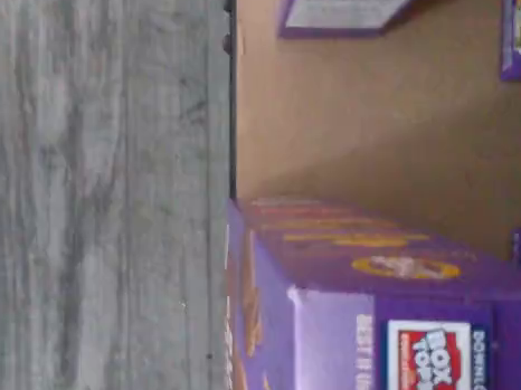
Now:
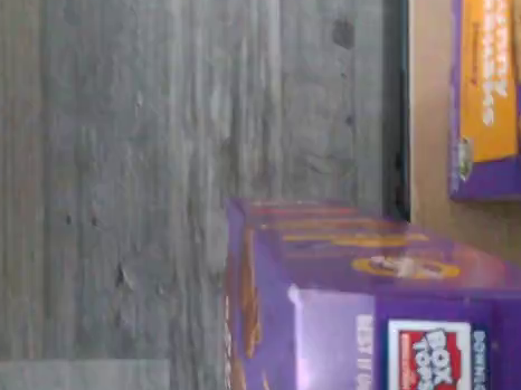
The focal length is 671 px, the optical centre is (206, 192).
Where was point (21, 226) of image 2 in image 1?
out of view
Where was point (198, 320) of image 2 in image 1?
[28, 198]
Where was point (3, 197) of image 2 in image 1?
out of view
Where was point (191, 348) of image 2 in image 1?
[21, 229]
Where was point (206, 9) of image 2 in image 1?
out of view
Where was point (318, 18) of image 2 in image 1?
out of view
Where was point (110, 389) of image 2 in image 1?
out of view
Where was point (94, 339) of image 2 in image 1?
out of view
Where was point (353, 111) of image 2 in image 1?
out of view
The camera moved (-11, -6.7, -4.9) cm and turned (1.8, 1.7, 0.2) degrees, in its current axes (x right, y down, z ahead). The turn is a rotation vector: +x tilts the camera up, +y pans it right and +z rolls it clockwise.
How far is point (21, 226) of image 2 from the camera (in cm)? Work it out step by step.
In image 1: out of view, so can't triangulate
Depth by eye: about 43.9 cm
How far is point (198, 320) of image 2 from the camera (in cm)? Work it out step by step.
In image 1: (28, 198)
Lens distortion: small
Without the rotation = (28, 198) rotated by (-1.8, -1.7, -0.2) degrees = (6, 220)
Disparity in x = 6 - 198 = -192 px
Pixels from centre = 6 - 206 = -200 px
Depth = (focal length * move right - pixels from centre * move ahead) / disparity = (671 * (-11) - (-200) * (-4.9)) / (-192) = (-7381 - 980) / (-192) = -8361 / (-192) = 43.5 cm
